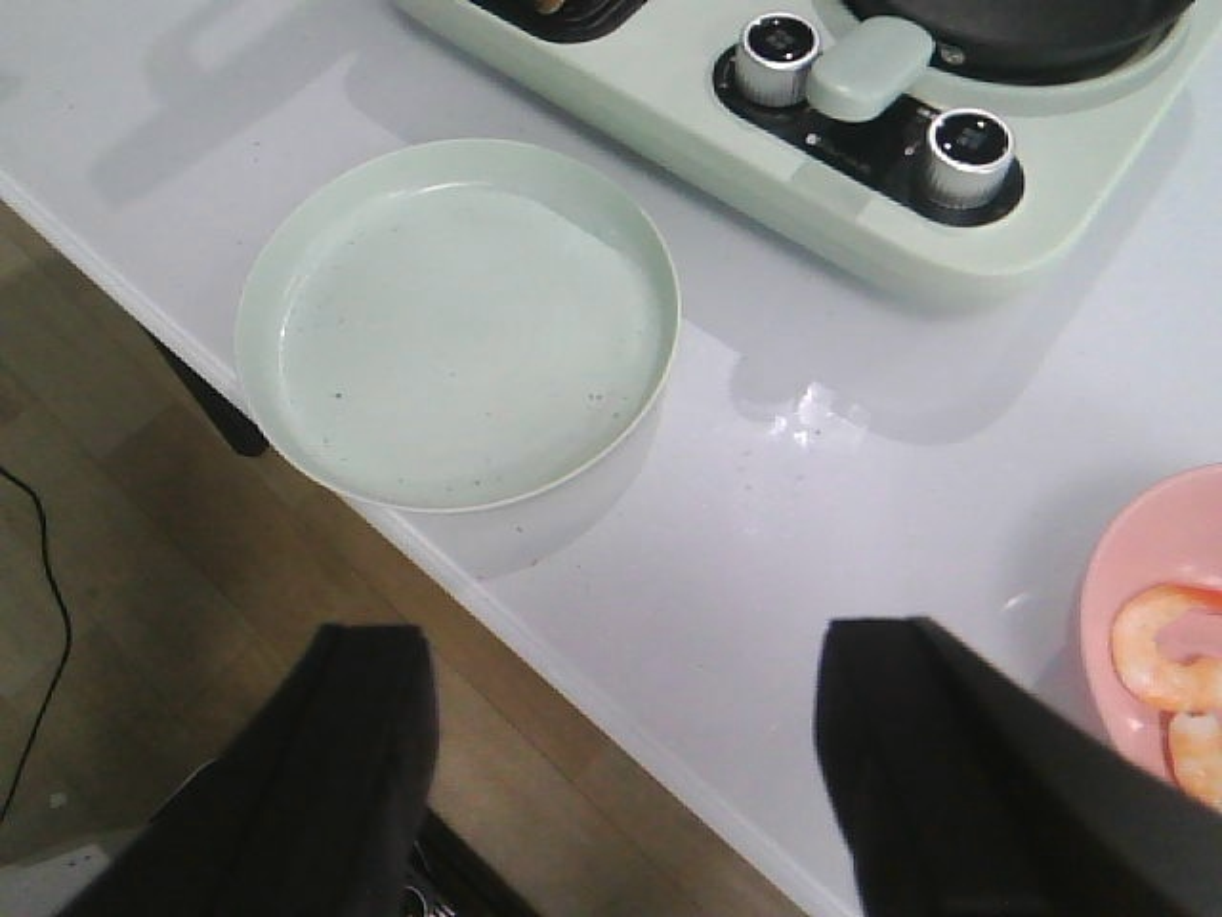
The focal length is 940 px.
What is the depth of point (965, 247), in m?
0.352
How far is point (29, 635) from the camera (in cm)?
118.8
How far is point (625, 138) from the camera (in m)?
0.417
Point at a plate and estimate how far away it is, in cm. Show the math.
Location: (455, 335)
Endpoints: (247, 395), (668, 255)
Size in the image = √((668 - 247)² + (395 - 255)²) = 444 px
Physical size ≈ 18.3 cm
Depth = focal length × physical size / size in the image = 940 × 18.3 / 444 = 38.7 cm
